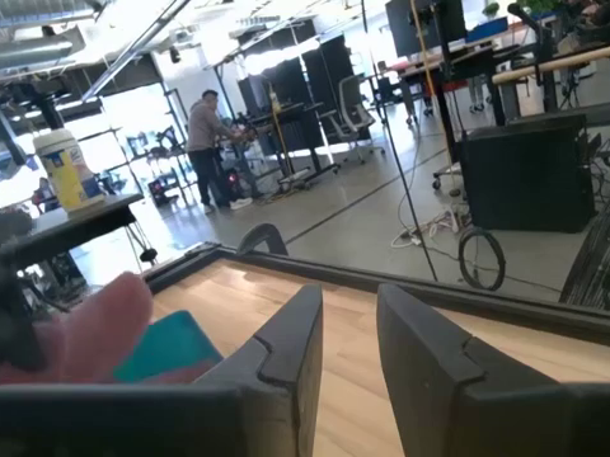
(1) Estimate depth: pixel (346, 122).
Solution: I'd say 435.2 centimetres.
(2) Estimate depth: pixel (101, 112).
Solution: I'd say 462.9 centimetres.
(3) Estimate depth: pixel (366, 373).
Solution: I'd say 37.2 centimetres.
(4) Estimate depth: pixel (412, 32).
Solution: I'd say 300.8 centimetres.
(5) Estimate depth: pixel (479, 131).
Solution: I'd say 252.6 centimetres.
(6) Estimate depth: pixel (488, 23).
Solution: I'd say 292.7 centimetres.
